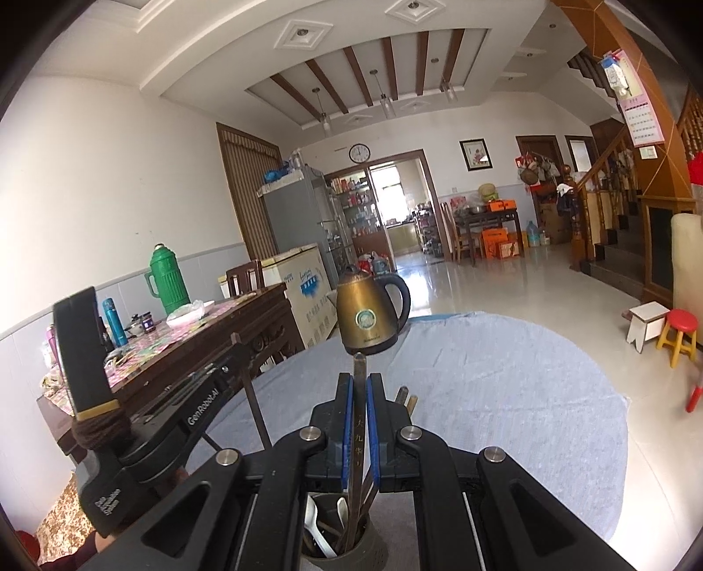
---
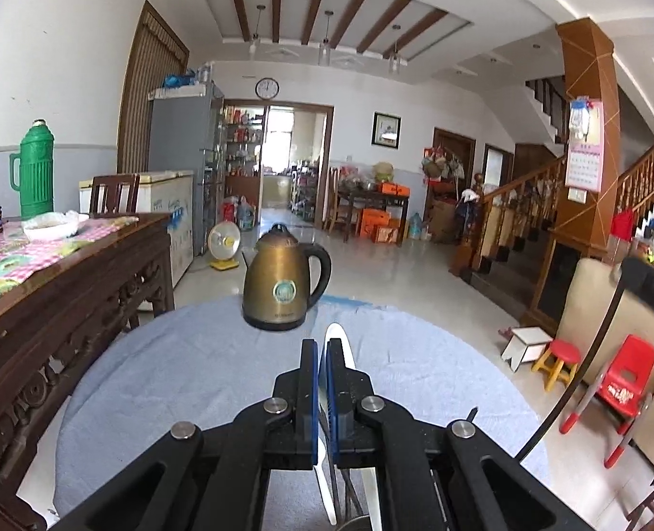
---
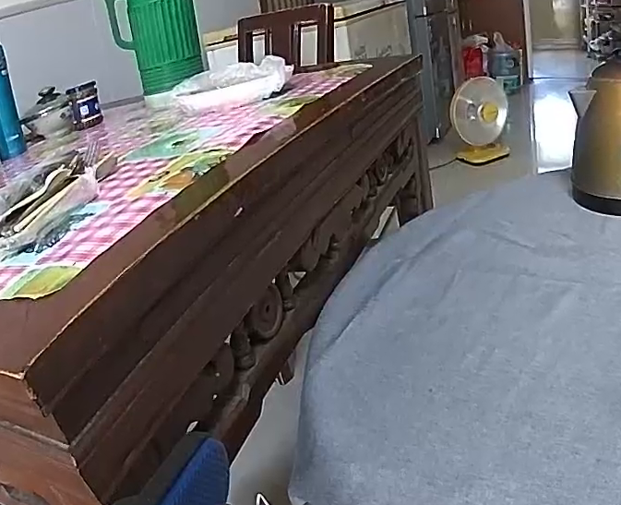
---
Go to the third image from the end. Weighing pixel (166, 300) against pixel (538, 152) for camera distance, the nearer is pixel (166, 300).
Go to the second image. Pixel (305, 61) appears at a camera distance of 360 cm.
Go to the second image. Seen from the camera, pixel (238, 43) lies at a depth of 291 cm.
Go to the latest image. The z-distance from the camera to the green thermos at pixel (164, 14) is 93 cm.
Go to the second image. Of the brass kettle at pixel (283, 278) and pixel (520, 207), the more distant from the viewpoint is pixel (520, 207).
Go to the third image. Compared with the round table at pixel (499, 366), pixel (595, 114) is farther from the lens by 19 cm.
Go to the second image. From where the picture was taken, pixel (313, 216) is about 481 cm away.
